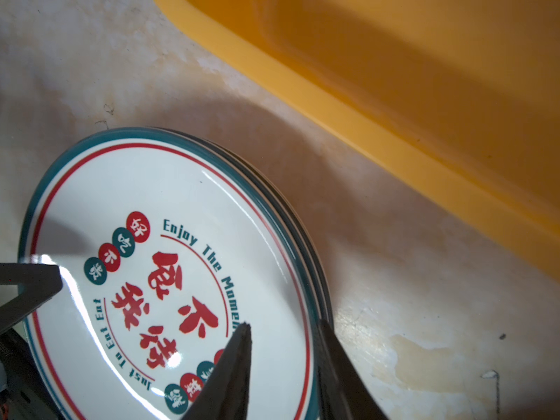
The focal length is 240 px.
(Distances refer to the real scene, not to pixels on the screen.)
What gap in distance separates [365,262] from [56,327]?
20.9 centimetres

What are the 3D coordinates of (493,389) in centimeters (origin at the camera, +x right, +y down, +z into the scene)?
(11.2, 8.8, 12.5)

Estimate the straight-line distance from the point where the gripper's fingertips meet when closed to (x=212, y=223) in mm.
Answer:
60

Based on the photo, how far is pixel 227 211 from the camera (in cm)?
11.7

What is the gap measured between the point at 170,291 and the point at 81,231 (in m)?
0.070

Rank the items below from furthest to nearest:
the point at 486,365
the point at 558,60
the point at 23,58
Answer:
1. the point at 23,58
2. the point at 486,365
3. the point at 558,60

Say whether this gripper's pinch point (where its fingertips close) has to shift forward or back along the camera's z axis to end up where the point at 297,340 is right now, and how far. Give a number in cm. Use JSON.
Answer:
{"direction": "forward", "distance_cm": 1.8}

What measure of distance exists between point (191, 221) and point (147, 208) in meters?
0.031

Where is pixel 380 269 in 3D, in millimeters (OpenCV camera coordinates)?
(57, 31, 133)

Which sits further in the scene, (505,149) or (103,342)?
(103,342)

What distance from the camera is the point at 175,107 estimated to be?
0.156 m

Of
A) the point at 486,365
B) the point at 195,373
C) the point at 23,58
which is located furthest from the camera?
the point at 23,58

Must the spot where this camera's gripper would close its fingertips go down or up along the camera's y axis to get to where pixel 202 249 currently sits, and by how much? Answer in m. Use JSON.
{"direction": "up", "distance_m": 0.026}

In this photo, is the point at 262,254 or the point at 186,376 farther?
the point at 186,376

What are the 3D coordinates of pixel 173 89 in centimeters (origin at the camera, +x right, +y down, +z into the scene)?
(-7.1, -7.6, 15.5)

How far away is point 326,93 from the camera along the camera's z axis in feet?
0.201

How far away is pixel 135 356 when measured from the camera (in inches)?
6.35

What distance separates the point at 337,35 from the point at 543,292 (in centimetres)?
15.6

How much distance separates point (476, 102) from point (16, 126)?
0.338m

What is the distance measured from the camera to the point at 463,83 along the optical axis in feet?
0.347

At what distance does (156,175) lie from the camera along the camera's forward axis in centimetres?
12.6

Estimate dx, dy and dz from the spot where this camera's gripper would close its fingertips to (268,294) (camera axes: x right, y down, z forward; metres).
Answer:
(-0.006, -0.007, 0.023)

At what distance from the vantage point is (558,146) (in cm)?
10.0

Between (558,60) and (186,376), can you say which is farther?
(186,376)

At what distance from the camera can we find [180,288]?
144 mm

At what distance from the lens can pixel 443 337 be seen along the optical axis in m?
0.129

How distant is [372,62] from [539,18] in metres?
0.066
